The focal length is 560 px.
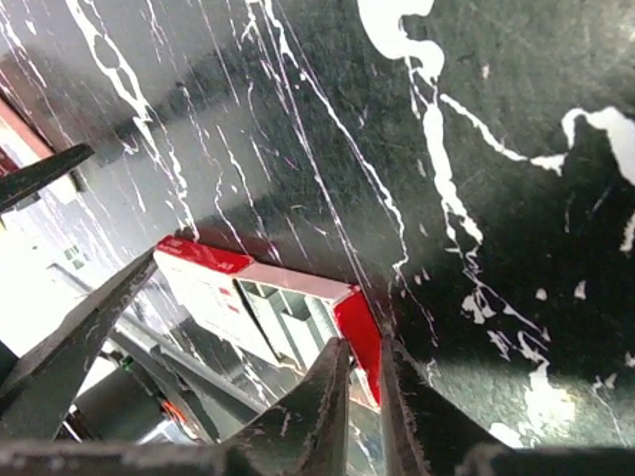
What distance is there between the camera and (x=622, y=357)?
0.088 meters

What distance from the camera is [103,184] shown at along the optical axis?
0.280 metres

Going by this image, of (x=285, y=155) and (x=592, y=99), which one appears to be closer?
(x=592, y=99)

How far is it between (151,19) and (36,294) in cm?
70.7

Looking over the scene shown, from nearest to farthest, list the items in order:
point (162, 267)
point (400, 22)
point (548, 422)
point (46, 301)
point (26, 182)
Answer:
point (400, 22) < point (548, 422) < point (26, 182) < point (162, 267) < point (46, 301)

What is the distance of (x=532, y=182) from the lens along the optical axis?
84 mm

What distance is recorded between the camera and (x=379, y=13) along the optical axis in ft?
0.295

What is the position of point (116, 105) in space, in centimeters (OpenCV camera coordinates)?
(-6.9, -4.5, 20.5)

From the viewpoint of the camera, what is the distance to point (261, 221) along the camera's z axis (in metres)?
0.167

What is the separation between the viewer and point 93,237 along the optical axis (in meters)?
0.378

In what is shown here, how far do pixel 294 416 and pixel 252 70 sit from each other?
75mm

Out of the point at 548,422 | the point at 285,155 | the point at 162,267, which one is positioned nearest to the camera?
the point at 548,422

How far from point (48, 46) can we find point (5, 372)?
0.416 ft

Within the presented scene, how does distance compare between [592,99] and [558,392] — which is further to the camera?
[558,392]

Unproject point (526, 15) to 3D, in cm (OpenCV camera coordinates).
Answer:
(2.7, -2.8, 7.1)

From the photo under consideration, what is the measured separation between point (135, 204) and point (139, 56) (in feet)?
0.332

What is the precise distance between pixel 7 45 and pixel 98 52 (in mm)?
106

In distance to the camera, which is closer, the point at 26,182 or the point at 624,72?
the point at 624,72

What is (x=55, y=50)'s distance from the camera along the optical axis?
0.222m

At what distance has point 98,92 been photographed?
0.693 ft

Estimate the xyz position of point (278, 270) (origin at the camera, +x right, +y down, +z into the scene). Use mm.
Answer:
(-11, 10, 170)

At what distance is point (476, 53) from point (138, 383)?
1.535ft

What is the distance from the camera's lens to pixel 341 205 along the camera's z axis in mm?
129
